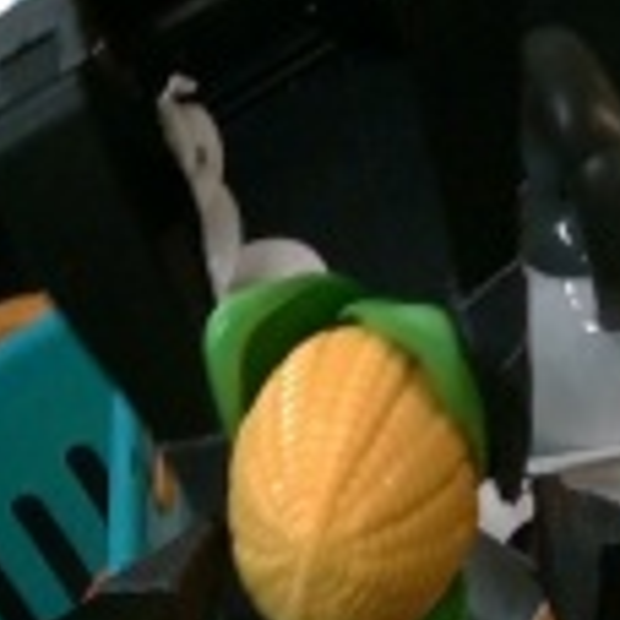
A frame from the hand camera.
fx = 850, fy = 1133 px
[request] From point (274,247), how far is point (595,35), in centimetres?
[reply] 22.3cm
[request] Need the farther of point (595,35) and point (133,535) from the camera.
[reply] Point (595,35)
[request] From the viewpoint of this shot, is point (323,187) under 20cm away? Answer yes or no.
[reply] No
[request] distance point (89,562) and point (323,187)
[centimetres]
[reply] 26.8cm
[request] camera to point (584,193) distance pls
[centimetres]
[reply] 27.8cm
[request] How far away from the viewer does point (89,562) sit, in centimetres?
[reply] 37.4cm
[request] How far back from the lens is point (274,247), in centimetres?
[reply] 53.6cm
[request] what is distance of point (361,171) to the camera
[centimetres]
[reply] 56.4cm
